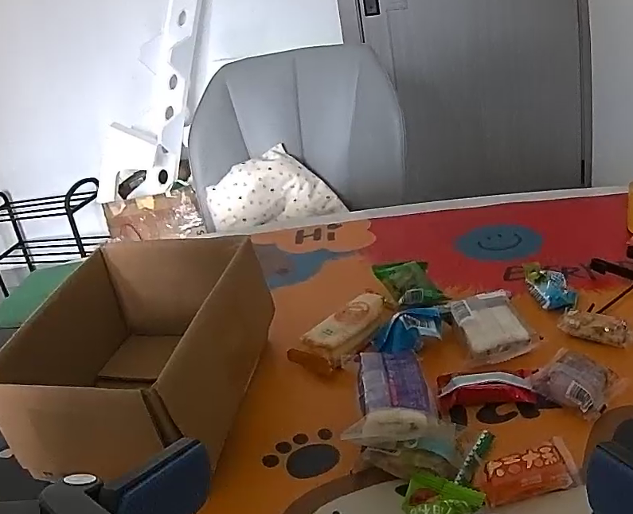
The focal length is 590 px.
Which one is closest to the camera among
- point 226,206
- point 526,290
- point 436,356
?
point 436,356

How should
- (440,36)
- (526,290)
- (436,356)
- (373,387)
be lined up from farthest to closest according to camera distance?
(440,36) > (526,290) > (436,356) > (373,387)

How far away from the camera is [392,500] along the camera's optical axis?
0.344 m

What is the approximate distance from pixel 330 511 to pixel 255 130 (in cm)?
105.5

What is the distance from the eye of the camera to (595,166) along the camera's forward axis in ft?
6.651

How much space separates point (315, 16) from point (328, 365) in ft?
5.908

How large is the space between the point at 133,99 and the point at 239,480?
2076 mm

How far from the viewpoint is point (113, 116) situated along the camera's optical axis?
2.230 metres

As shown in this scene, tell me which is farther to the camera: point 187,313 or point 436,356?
point 187,313

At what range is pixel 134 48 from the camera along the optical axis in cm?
210.6

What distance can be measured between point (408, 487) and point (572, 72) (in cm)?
199.8

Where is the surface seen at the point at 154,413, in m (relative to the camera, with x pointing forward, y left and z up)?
(0.330, 0.096, -0.089)

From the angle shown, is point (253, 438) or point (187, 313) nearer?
point (253, 438)

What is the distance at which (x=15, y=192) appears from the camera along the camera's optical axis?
2443 mm

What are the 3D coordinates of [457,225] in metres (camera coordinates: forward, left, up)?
(0.682, -0.163, 0.038)

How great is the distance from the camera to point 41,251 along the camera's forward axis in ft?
8.342

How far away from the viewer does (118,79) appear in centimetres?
216.6

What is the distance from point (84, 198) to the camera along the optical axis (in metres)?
2.113

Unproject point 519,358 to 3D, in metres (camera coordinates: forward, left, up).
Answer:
(0.441, -0.158, -0.079)

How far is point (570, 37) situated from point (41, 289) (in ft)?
6.257

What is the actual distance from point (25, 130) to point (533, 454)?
8.247 ft

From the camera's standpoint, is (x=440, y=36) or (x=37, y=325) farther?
(x=440, y=36)

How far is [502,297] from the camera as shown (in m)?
0.475
